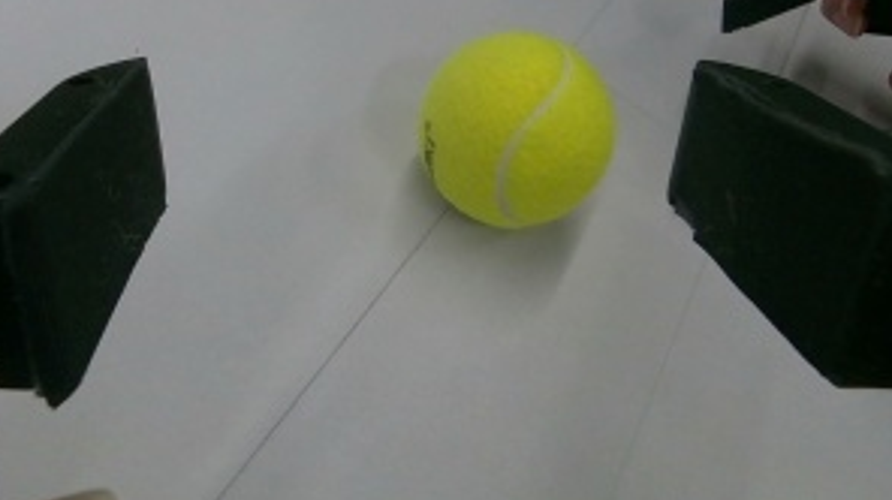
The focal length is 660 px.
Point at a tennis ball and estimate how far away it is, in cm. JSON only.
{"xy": [516, 109], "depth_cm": 19.8}
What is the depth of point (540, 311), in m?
0.23
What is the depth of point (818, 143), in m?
0.07
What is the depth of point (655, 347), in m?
0.23
